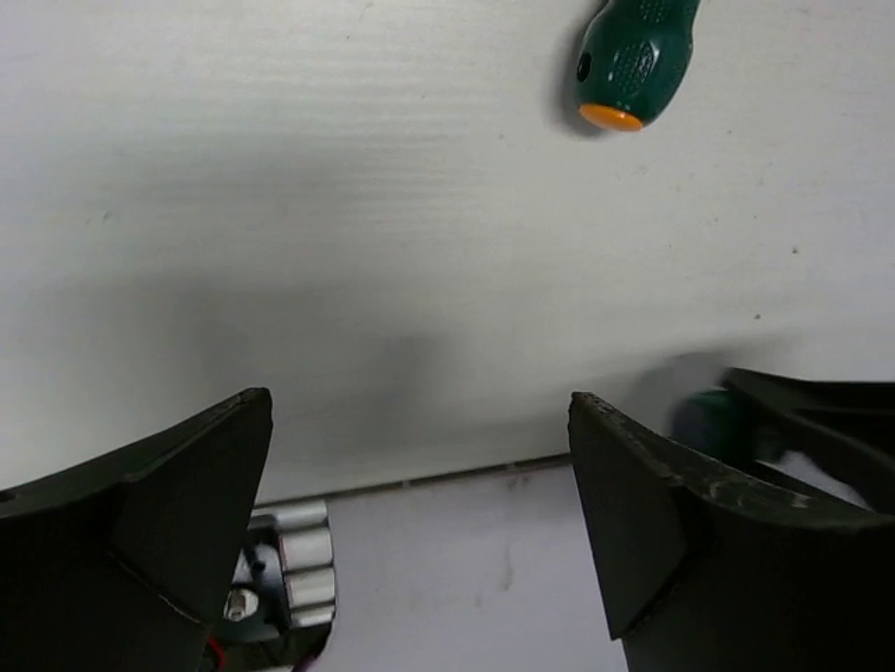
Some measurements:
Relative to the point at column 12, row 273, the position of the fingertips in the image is lower.
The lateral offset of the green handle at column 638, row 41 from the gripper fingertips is 7 centimetres right.
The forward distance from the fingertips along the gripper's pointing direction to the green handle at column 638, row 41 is 9 centimetres.
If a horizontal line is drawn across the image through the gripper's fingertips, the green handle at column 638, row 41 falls above it.
